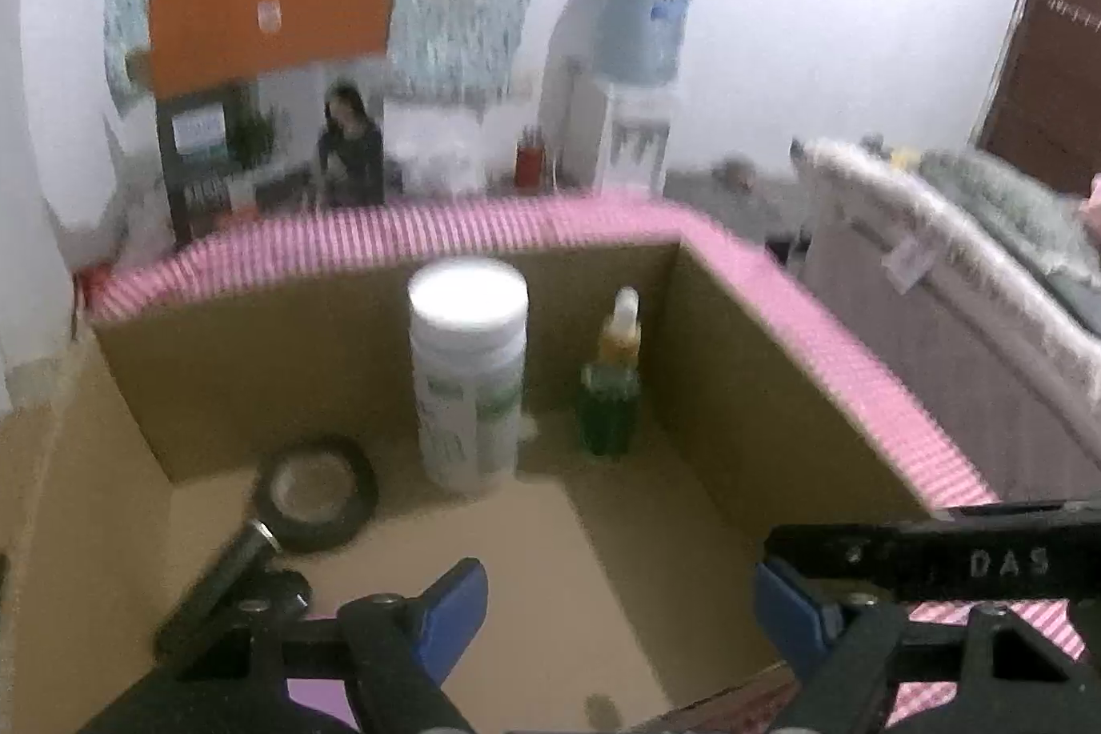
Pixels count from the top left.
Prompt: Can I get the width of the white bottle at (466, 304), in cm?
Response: Approximately 5.0 cm

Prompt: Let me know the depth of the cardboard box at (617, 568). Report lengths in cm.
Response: Approximately 28.8 cm

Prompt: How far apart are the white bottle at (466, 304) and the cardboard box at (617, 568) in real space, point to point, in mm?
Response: Approximately 144 mm

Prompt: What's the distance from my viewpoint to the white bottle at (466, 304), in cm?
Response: Approximately 24.2 cm

